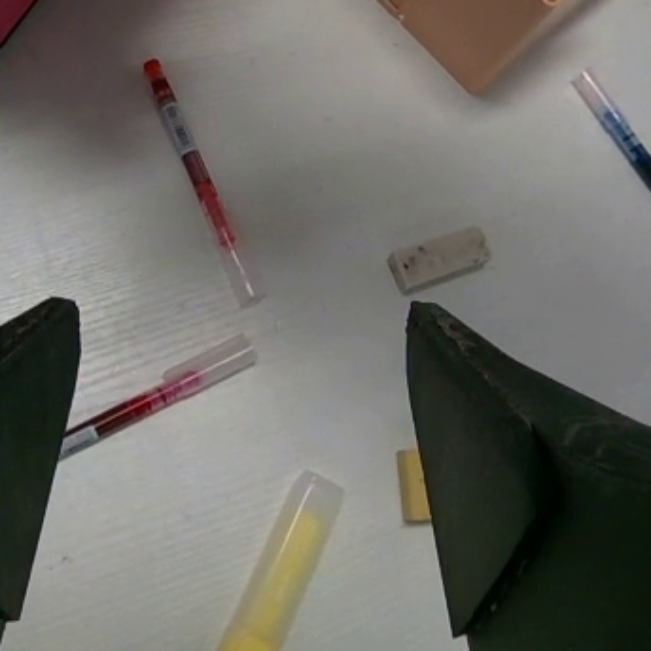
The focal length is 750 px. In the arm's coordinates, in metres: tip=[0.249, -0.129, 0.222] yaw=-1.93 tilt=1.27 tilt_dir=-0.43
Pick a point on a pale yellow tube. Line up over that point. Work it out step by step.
Pale yellow tube: at (252, 642)
Going straight down, the gripper lands at: (158, 437)
Offset right in the picture ≈ 0.044 m
Offset up in the picture ≈ -0.085 m
Picture right, in the arm's axes = (cos(yaw), sin(yaw)) = (cos(-1.93), sin(-1.93)) = (-0.352, -0.936)
Picture up, in the arm's axes = (-sin(yaw), cos(yaw)) = (0.936, -0.352)
Move = offset right × picture right + offset up × picture up = 0.044 × (-0.352, -0.936) + (-0.085) × (0.936, -0.352) = (-0.095, -0.011) m
New position = tip + move = (0.249, -0.129) + (-0.095, -0.011) = (0.154, -0.140) m
Length of the move = √((-0.095)² + (-0.011)²) = 0.096 m
Lined up before moving (within 0.02 m)? 0.096 ≥ 0.02, so no
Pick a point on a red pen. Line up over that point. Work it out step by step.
Red pen: at (248, 292)
Going straight down, the gripper lands at: (158, 437)
Offset right in the picture ≈ 0.040 m
Offset up in the picture ≈ 0.072 m
Picture right, in the arm's axes = (cos(yaw), sin(yaw)) = (cos(-1.93), sin(-1.93)) = (-0.352, -0.936)
Picture up, in the arm's axes = (-sin(yaw), cos(yaw)) = (0.936, -0.352)
Move = offset right × picture right + offset up × picture up = 0.040 × (-0.352, -0.936) + 0.072 × (0.936, -0.352) = (0.053, -0.063) m
New position = tip + move = (0.249, -0.129) + (0.053, -0.063) = (0.302, -0.192) m
Length of the move = √(0.053² + (-0.063)²) = 0.082 m
Lined up before moving (within 0.02 m)? 0.082 ≥ 0.02, so no
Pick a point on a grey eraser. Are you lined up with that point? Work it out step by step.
Grey eraser: at (445, 256)
Going straight down, the gripper lands at: (158, 437)
Offset right in the picture ≈ 0.145 m
Offset up in the picture ≈ 0.095 m
Picture right, in the arm's axes = (cos(yaw), sin(yaw)) = (cos(-1.93), sin(-1.93)) = (-0.352, -0.936)
Picture up, in the arm's axes = (-sin(yaw), cos(yaw)) = (0.936, -0.352)
Move = offset right × picture right + offset up × picture up = 0.145 × (-0.352, -0.936) + 0.095 × (0.936, -0.352) = (0.038, -0.169) m
New position = tip + move = (0.249, -0.129) + (0.038, -0.169) = (0.287, -0.298) m
Length of the move = √(0.038² + (-0.169)²) = 0.173 m
Lined up (within 0.02 m)? 0.173 ≥ 0.02, so no
